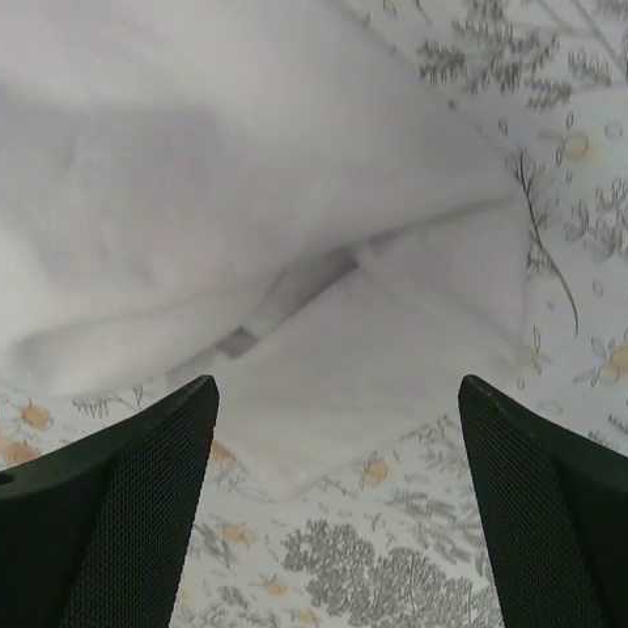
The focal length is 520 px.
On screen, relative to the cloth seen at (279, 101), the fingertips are lower.
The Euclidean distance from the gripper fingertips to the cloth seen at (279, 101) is 118 millimeters.
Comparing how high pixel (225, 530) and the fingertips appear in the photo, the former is lower.
